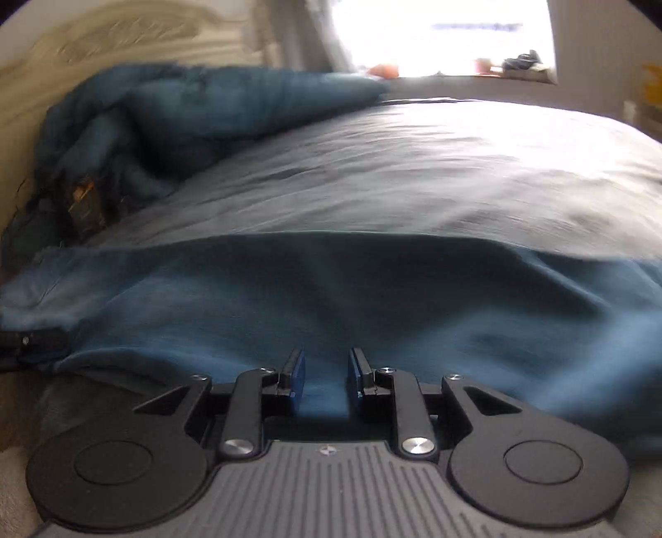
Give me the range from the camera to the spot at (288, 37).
1.57 meters
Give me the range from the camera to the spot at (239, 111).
0.71 meters
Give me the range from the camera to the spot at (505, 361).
0.13 meters
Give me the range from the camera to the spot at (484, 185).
0.32 meters
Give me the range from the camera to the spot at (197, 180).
0.63 meters
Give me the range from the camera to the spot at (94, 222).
0.48 meters
